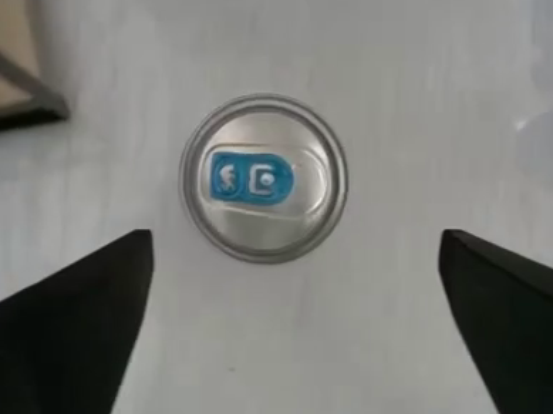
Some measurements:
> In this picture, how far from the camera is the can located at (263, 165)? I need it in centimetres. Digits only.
27
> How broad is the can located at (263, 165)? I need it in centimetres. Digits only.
10
